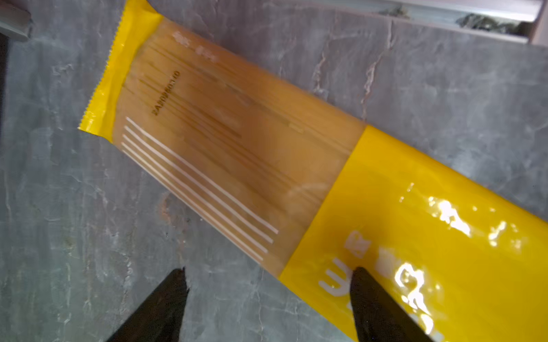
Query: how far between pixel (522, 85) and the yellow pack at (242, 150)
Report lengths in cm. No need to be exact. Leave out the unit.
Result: 13
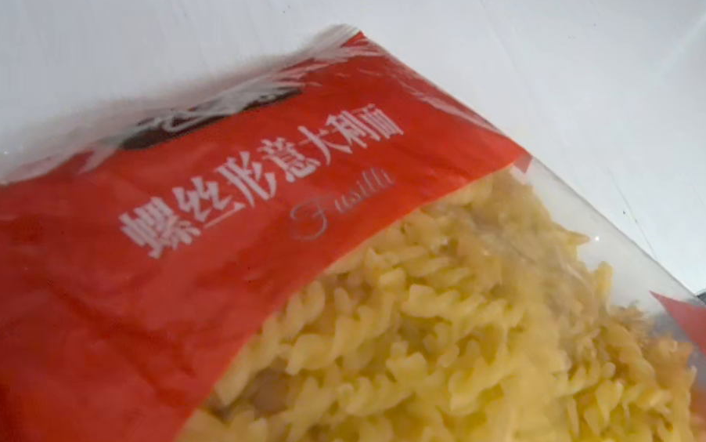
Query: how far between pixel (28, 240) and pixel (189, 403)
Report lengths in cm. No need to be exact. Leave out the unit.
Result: 5
